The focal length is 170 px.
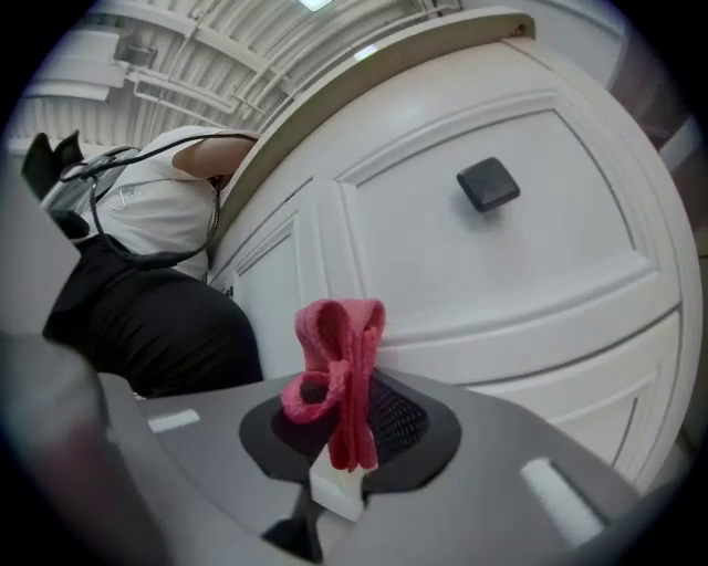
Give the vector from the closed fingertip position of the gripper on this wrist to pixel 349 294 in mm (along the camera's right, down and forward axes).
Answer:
(2, -44, 33)

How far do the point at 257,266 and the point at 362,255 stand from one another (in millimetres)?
198

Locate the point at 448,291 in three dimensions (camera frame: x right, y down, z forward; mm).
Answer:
(60, 5, 98)

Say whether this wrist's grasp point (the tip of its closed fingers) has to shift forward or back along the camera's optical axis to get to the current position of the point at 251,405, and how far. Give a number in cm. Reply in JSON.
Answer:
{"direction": "back", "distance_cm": 5.8}

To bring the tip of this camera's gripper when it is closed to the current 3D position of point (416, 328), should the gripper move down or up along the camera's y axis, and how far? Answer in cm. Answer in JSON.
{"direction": "up", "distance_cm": 2.3}

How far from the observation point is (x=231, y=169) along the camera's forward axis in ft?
0.796

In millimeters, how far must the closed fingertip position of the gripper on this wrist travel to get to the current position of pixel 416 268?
81

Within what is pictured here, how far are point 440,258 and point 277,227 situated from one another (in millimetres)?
204

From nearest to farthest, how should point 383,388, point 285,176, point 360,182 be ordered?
point 383,388 → point 360,182 → point 285,176

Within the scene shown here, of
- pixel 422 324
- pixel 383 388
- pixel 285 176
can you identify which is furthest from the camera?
pixel 285 176

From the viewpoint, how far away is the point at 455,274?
9.6cm

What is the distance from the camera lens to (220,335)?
176 millimetres

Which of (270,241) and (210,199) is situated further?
(210,199)

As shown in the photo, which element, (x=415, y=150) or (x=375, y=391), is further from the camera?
(x=415, y=150)

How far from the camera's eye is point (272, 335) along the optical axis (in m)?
0.210

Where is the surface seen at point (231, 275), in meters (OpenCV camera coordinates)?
(-0.263, -0.017, 0.310)

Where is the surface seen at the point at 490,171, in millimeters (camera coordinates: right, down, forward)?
(79, -65, 70)

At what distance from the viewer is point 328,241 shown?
0.155 meters

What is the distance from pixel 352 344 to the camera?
0.286 ft

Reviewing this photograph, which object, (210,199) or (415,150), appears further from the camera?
(210,199)

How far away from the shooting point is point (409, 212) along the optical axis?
0.114 meters

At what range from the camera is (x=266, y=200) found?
238 millimetres

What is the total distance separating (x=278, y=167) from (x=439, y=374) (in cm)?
33.6

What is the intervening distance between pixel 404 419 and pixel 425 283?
8.0 centimetres

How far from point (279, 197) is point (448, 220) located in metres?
0.223

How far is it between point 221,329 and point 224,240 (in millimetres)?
299

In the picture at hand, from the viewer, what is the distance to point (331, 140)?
16.3 centimetres
